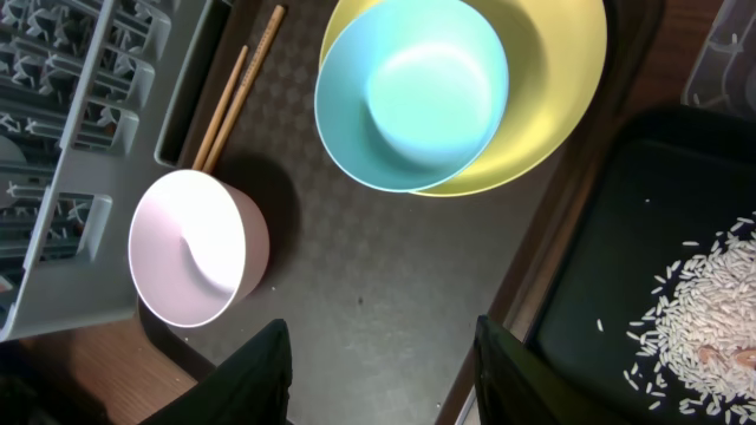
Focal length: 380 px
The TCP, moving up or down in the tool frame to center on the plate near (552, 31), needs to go 7.5 centimetres up.
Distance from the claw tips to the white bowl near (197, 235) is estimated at 29.3 centimetres.
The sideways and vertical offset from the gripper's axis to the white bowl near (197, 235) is 15.9 centimetres left and 9.1 centimetres down.
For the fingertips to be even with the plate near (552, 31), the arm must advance 19.2 centimetres.
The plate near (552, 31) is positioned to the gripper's right.
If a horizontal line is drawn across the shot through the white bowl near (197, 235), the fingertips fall below it.
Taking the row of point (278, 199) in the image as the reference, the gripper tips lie below it.
